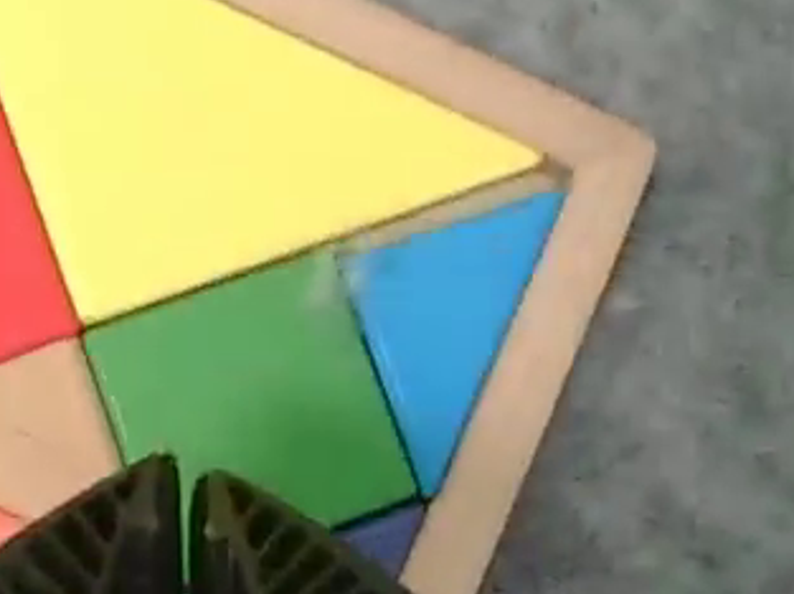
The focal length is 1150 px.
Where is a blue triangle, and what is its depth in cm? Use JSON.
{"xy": [437, 295], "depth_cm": 16.8}
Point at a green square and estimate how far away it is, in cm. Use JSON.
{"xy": [239, 376], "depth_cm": 16.6}
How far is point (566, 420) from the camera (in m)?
0.169
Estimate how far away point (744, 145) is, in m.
0.175
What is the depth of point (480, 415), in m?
0.163
